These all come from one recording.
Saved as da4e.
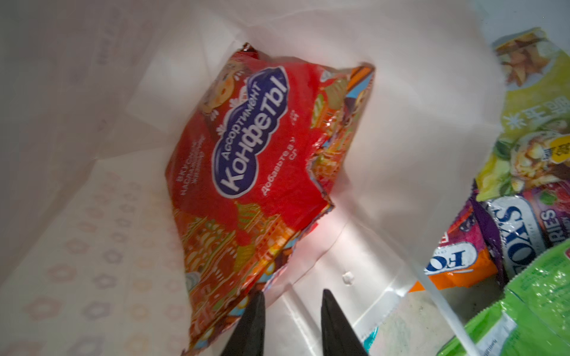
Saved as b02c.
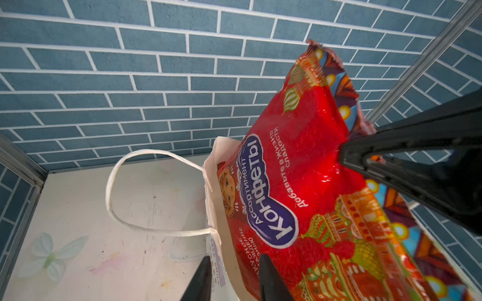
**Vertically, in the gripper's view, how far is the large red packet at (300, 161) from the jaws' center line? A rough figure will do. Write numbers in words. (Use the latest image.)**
up by twenty-nine millimetres

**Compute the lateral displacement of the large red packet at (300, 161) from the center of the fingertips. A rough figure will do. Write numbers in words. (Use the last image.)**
right by fifty-five millimetres

